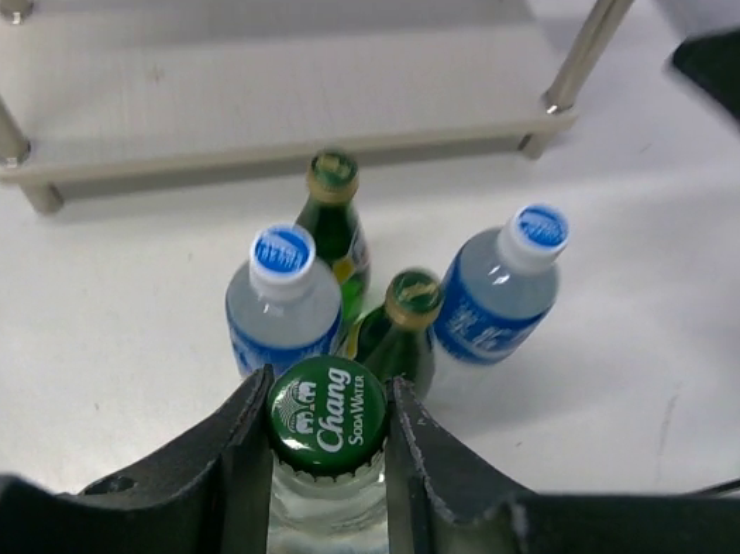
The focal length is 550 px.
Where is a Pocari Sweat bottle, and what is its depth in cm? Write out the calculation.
Location: (282, 298)
Endpoints: (225, 311), (339, 288)
Apparent size = √((339 − 225)² + (311 − 288)²) = 116 px
Physical size ≈ 5.9 cm
Depth = focal length × physical size / apparent size = 550 × 5.9 / 116 = 28.0 cm
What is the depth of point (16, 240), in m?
0.459
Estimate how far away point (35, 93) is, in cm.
44.1
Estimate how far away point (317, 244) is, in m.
0.334
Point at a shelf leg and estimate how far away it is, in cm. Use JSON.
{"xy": [580, 58], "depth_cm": 45.1}
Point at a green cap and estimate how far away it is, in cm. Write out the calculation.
Location: (326, 403)
Endpoints: (269, 415), (385, 415)
Apparent size = 385 − 269 = 116 px
Physical size ≈ 2.5 cm
Depth = focal length × physical size / apparent size = 550 × 2.5 / 116 = 11.9 cm
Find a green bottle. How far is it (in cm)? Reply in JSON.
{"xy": [329, 219], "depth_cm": 31.8}
